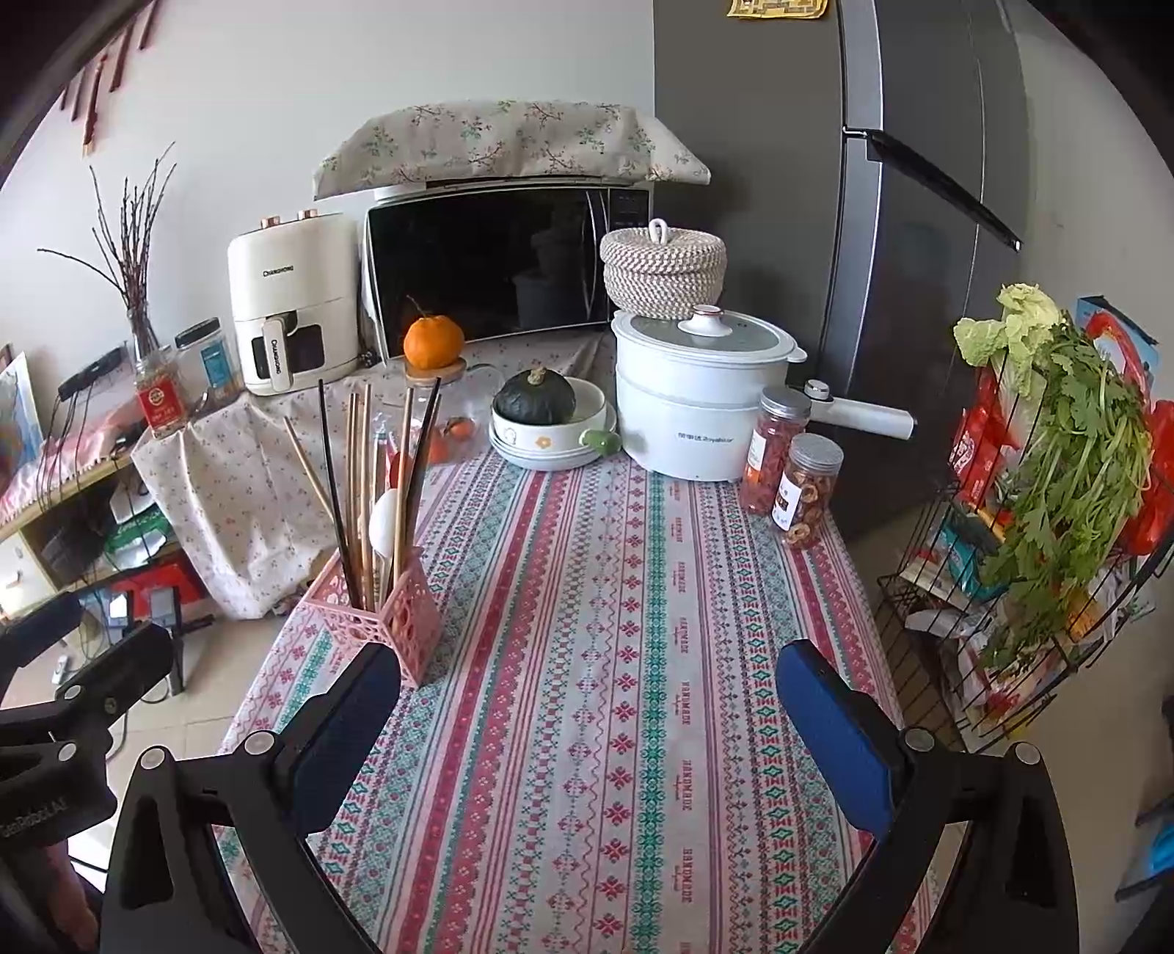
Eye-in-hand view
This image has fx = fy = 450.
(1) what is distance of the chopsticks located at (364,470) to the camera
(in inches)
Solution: 12.5 in
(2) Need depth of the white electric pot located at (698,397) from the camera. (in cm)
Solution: 47.2 cm
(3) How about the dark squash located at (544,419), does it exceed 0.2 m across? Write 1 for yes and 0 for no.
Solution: 0
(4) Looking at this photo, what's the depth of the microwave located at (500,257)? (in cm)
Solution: 59.3 cm
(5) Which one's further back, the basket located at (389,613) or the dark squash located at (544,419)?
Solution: the dark squash
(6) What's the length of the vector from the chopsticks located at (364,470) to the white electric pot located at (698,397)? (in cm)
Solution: 34.4 cm
